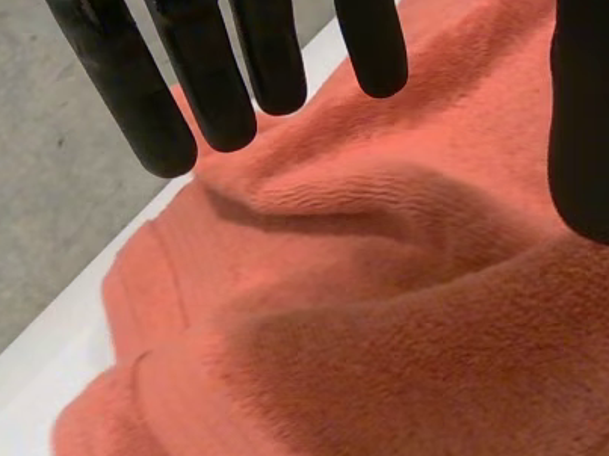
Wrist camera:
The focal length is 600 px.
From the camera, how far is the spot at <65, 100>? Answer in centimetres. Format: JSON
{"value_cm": 57.4}

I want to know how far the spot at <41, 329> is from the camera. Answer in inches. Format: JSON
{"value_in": 21.6}

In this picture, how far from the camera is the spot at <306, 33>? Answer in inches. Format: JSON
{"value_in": 26.0}

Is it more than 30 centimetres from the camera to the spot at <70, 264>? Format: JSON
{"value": true}

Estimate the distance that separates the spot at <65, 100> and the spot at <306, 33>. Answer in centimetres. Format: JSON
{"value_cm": 26.2}

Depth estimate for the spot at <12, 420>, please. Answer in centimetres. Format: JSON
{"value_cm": 42.0}

